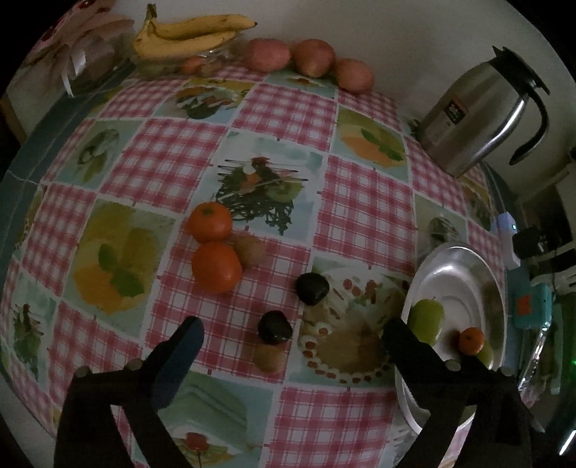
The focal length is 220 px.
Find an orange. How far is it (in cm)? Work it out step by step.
Pixel: (216, 269)
Endpoints: (207, 241), (225, 292)
Size in the image = √((225 − 207)² + (292 − 241)²) = 54 px
Physical size ≈ 3.9 cm
Depth = focal length × physical size / size in the image = 220 × 3.9 / 54 = 15.9 cm
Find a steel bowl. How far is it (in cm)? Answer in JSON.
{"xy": [454, 277], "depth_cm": 23.1}
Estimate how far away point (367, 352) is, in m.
0.186
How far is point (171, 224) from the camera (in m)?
0.184
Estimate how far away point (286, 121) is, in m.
0.248
